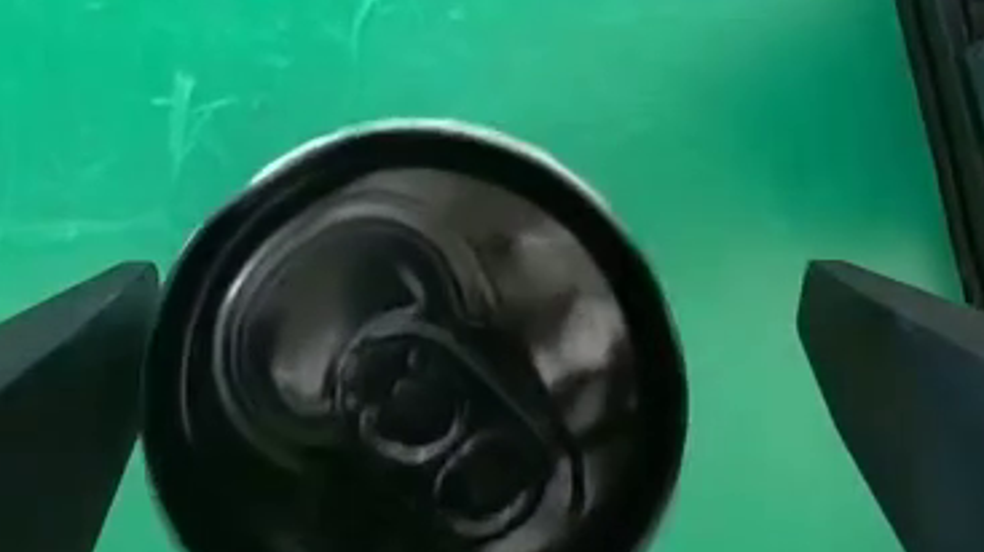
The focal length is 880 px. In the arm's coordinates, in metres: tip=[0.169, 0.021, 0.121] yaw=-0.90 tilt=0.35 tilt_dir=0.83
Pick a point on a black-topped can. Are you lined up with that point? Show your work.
Black-topped can: pixel (422, 384)
Going straight down, the gripper lands at: (508, 313)
Gap right in the picture ≈ -0.010 m
Gap up in the picture ≈ -0.003 m
Picture right, in the arm's axes = (cos(yaw), sin(yaw)) = (cos(-0.90), sin(-0.90)) = (0.622, -0.783)
Picture up, in the arm's axes = (-sin(yaw), cos(yaw)) = (0.783, 0.622)
Move = gap right · picture right + gap up · picture up = -0.010 · (0.622, -0.783) + (-0.003) · (0.783, 0.622) = (-0.009, 0.006) m
Target = tip + move = (0.169, 0.021) + (-0.009, 0.006) = (0.160, 0.027) m
Distance to move = √((-0.009)² + 0.006²) = 0.011 m
Lined up (within 0.02 m)? 0.011 < 0.02, so yes
